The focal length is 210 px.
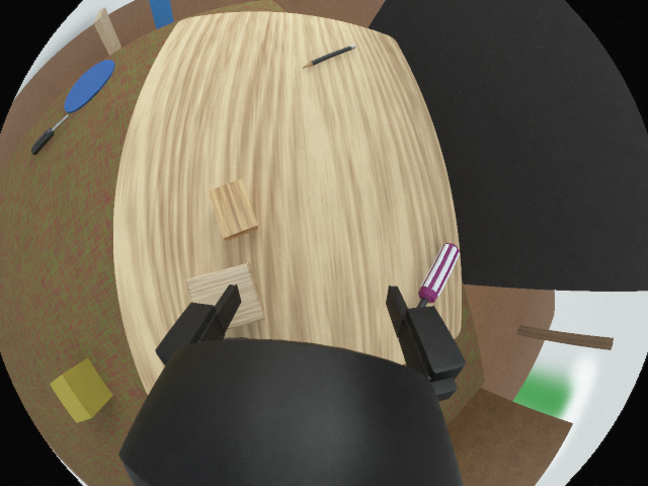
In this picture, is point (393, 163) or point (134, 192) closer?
point (134, 192)

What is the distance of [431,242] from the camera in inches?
8.96

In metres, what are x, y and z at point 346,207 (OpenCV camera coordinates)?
(0.022, -0.034, 0.198)

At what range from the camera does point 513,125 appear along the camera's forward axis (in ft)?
0.852

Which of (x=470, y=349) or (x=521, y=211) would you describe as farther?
(x=521, y=211)

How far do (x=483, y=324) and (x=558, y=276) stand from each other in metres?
1.801

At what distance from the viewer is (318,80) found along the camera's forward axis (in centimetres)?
20.2

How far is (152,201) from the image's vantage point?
0.477 feet

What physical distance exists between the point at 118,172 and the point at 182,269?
0.127m

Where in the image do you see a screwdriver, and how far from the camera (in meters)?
[438,274], 0.203 meters

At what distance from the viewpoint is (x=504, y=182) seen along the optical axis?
1.149 feet

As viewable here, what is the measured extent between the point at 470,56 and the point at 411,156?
0.344 meters

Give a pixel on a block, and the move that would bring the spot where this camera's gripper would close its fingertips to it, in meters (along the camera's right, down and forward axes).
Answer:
(218,284), offset (-0.063, -0.002, 0.012)

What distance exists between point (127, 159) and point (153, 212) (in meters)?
0.073

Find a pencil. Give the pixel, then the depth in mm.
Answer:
[329, 56], 203 mm

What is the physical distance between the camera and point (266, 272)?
17.3cm

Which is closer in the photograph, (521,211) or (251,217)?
(251,217)

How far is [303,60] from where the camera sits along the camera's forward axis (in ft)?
0.652

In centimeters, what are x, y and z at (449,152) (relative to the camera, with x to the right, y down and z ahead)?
(32.3, -23.4, 44.9)

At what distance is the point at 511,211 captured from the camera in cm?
36.4
